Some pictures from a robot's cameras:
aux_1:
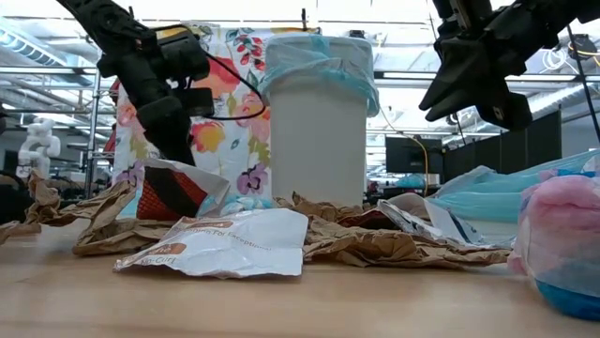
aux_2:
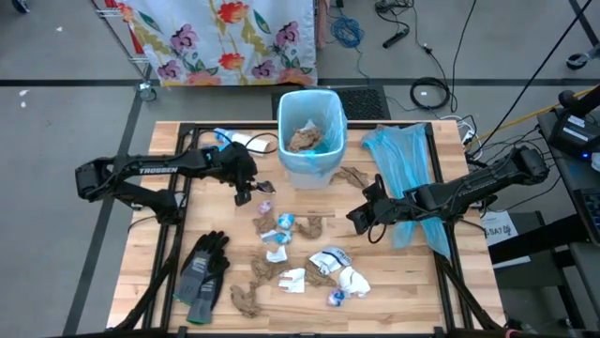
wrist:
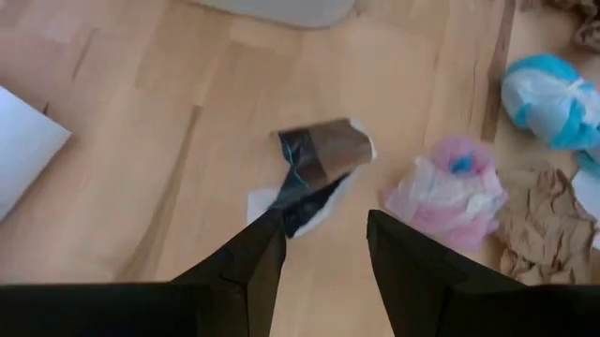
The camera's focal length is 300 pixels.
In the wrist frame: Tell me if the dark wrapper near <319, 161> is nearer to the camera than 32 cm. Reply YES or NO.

YES

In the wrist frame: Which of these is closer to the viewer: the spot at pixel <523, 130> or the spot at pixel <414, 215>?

The spot at pixel <414, 215>

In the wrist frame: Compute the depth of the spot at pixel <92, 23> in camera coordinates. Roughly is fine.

Approx. 18 cm

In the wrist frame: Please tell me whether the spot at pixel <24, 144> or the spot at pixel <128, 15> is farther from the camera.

The spot at pixel <128, 15>

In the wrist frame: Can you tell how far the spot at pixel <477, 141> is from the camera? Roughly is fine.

Approx. 19 cm

